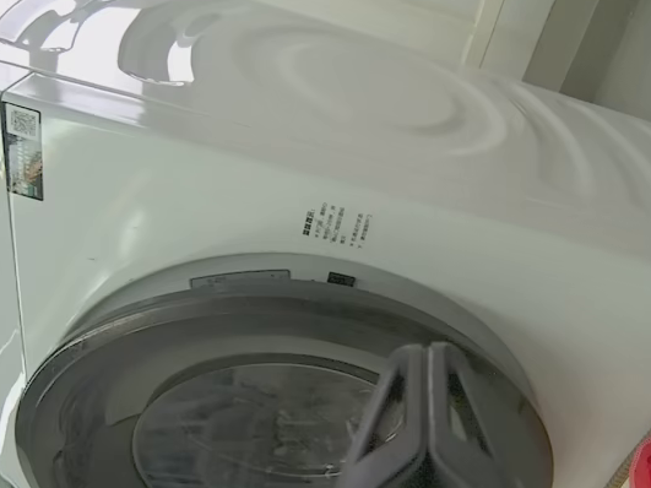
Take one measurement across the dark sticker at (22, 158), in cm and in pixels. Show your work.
Actual span ≈ 6.1 cm
Endpoints: (21, 106), (24, 195)
Apparent span = √((24 - 21)² + (195 - 106)²) = 89 px
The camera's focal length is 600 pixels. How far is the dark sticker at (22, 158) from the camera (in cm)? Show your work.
Distance = focal length × actual span / apparent span = 600 × 6.1 / 89 = 41.1 cm
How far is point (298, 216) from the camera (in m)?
0.427
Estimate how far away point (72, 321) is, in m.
0.473
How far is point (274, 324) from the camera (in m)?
0.420
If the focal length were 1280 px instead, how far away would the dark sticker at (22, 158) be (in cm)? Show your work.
Distance = focal length × actual span / apparent span = 1280 × 6.1 / 89 = 87.7 cm
